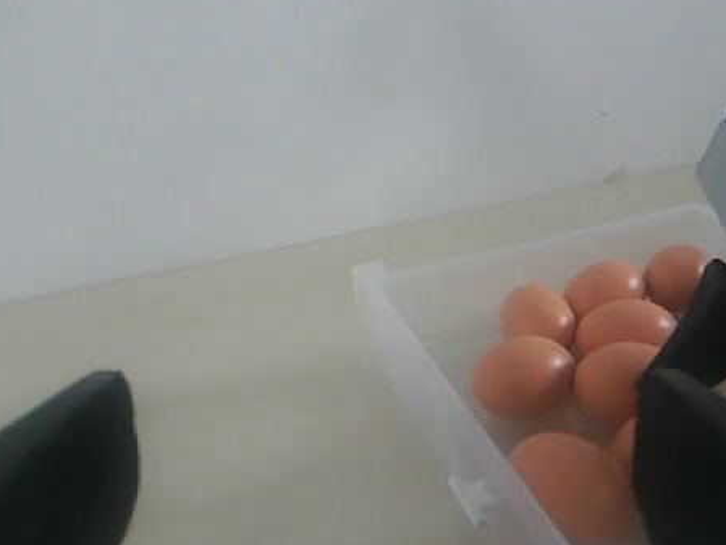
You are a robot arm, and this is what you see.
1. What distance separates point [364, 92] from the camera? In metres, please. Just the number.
0.611
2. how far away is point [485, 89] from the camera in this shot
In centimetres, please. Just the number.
63.6
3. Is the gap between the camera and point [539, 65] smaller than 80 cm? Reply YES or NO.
YES.
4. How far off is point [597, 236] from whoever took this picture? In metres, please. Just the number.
0.480
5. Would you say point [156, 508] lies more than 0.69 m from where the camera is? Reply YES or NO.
NO.
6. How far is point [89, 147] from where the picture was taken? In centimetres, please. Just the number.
57.9
